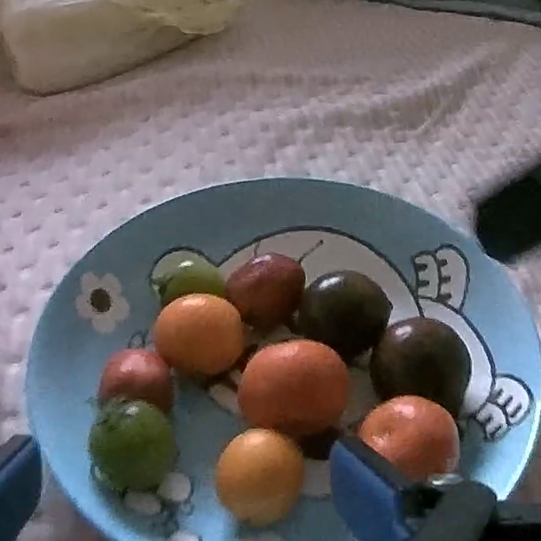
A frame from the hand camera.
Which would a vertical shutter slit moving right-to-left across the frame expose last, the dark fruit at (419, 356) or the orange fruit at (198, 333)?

the orange fruit

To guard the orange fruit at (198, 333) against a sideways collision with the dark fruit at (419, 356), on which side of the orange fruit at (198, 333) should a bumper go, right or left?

right

